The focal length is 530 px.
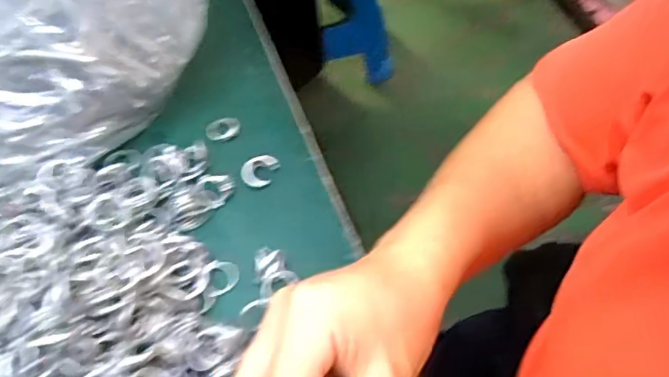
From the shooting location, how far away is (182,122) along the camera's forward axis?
1.490 ft

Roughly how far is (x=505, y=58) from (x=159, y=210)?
121.5 centimetres

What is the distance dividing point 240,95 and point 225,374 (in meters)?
0.249

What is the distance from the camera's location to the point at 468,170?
0.315 m

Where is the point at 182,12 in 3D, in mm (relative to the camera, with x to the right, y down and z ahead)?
(-123, -142, 435)

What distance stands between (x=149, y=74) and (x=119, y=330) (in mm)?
197

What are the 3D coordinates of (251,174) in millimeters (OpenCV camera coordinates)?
(-64, -11, 413)

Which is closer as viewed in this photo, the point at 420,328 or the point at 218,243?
the point at 420,328

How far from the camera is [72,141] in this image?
0.400 meters

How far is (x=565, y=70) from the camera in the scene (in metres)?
0.307

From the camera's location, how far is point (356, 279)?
231mm

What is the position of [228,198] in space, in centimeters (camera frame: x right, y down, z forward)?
(-8.0, 0.7, 40.7)

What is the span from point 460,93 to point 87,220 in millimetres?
1160

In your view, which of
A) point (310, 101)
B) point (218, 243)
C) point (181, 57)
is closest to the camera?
point (218, 243)

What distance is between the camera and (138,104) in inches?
16.89

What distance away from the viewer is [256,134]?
44.5 centimetres

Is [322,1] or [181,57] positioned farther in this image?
[322,1]

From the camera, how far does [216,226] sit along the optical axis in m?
0.397

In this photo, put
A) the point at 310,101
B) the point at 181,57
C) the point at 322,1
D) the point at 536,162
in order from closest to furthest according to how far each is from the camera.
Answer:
the point at 536,162
the point at 181,57
the point at 310,101
the point at 322,1

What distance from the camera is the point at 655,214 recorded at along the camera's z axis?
0.205 m

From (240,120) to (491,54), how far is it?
112.5cm

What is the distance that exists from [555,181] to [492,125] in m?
0.054

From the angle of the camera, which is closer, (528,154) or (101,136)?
(528,154)
